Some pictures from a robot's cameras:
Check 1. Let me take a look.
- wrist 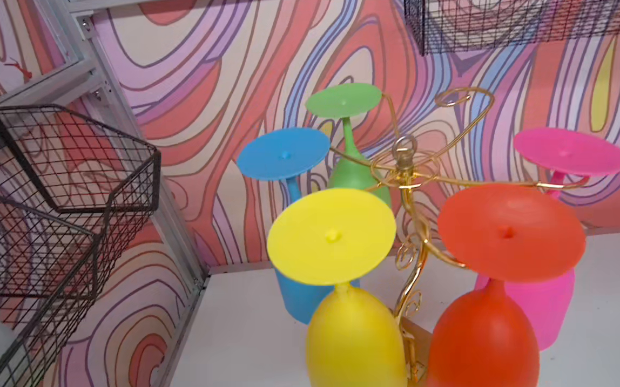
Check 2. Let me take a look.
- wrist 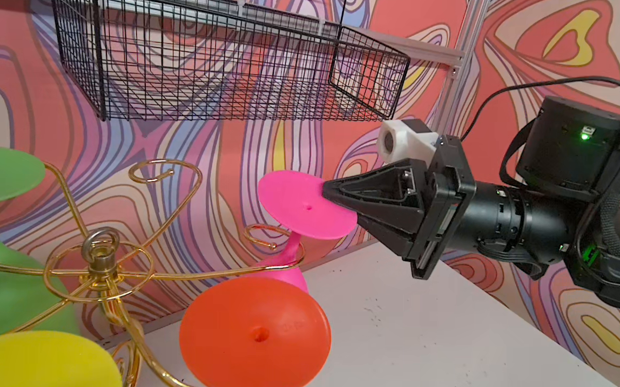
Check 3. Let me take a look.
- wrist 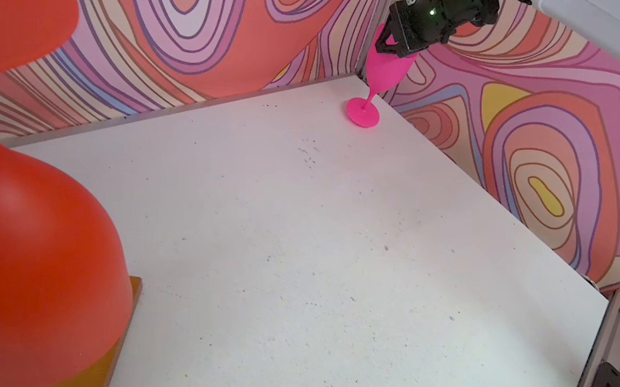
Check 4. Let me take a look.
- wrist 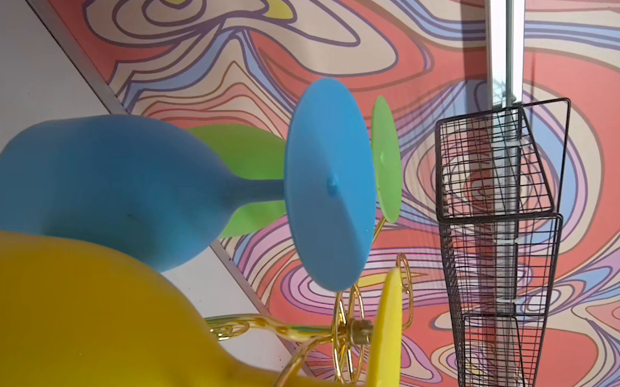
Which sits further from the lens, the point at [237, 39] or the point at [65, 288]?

the point at [237, 39]

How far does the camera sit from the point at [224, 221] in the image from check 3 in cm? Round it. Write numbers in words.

fifty-two centimetres

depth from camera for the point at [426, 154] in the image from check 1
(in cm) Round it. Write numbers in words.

sixty-one centimetres

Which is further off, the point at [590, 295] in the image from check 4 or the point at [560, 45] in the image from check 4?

the point at [590, 295] in the image from check 4

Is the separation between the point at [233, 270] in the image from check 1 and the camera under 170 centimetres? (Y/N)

Y

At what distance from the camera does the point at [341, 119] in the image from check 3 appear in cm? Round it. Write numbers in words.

seventy-six centimetres

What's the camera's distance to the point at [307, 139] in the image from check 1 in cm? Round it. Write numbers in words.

thirty-one centimetres

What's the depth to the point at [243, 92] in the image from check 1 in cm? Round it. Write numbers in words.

fifty-nine centimetres

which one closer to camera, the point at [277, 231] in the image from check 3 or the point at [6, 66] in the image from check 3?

the point at [6, 66] in the image from check 3

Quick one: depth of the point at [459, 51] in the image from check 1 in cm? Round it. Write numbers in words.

fifty-two centimetres

